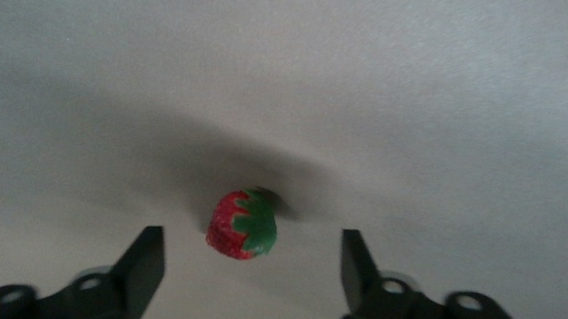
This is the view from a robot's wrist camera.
**Question:** Lateral shift needed to align the end effector with the strawberry?
**Answer:** Left by 0.4 cm.

**Question:** tell me up or down in the wrist image to point at the strawberry
**Answer:** Up.

